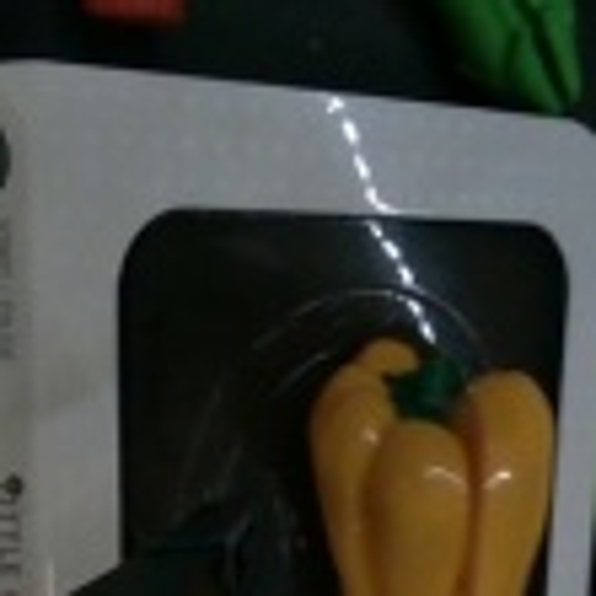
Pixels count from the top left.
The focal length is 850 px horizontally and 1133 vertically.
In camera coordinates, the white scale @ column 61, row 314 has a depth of 6.8 inches.
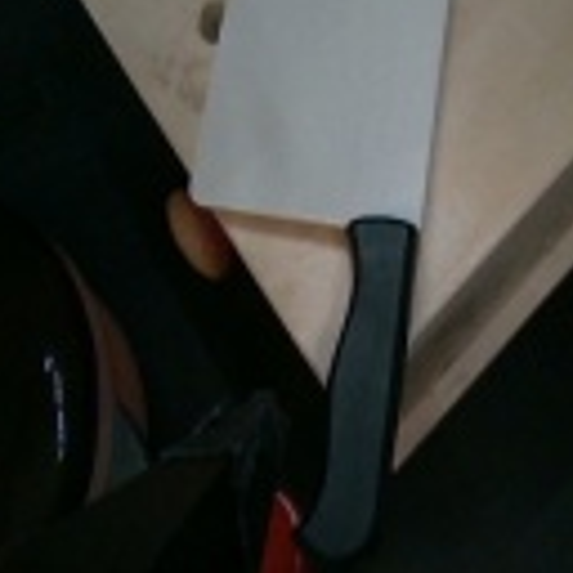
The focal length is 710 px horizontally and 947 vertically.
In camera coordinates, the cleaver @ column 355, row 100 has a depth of 6.0 inches.
